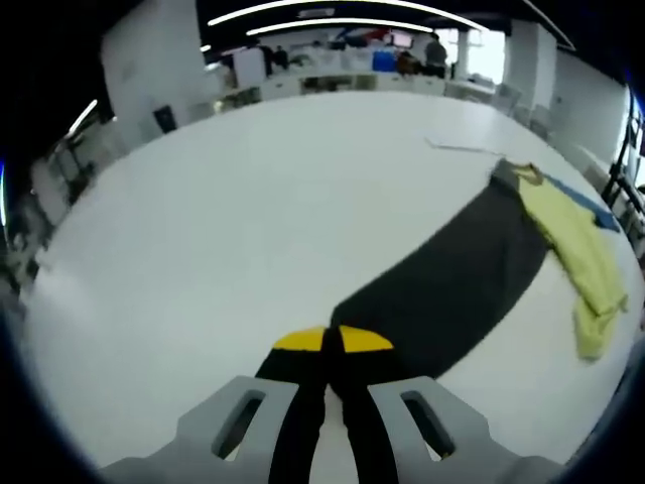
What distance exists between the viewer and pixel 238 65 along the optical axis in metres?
1.459

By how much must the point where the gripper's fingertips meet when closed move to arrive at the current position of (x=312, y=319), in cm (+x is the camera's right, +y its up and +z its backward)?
(-1.1, -1.4, -3.4)

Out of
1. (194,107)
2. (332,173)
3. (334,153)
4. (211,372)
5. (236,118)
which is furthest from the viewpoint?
(194,107)

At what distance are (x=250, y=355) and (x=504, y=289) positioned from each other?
229 mm

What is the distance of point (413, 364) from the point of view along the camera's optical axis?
0.395ft

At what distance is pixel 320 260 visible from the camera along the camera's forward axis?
196 millimetres

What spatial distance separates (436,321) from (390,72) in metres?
2.474

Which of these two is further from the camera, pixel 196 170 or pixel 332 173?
pixel 196 170

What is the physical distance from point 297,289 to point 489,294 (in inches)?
6.77

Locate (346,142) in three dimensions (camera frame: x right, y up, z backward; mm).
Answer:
(29, 172, -368)

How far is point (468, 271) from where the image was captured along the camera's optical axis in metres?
0.166

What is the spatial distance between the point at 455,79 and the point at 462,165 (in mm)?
3523

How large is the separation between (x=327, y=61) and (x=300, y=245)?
2.222m

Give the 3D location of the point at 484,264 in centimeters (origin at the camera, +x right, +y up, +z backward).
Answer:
(15.0, -2.8, -16.9)

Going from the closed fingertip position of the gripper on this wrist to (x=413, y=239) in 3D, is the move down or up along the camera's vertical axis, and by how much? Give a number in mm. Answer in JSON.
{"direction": "up", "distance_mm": 47}

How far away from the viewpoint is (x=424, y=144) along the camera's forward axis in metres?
0.358

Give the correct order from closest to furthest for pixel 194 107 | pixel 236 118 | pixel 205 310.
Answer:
1. pixel 205 310
2. pixel 236 118
3. pixel 194 107

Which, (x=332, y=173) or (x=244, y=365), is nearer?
(x=244, y=365)

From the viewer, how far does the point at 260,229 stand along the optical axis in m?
0.229

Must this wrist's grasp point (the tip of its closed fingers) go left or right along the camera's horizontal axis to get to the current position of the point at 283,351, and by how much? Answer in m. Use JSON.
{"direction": "left", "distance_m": 0.018}

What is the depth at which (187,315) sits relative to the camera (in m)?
0.161

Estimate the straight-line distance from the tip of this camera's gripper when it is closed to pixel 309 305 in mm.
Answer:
45

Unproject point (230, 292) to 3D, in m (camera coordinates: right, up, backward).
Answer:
(-0.092, -0.052, -0.177)

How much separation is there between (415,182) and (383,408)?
27.7 centimetres

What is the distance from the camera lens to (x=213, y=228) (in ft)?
0.780

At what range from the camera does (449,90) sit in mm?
2414

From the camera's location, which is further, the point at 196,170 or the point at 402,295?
the point at 196,170
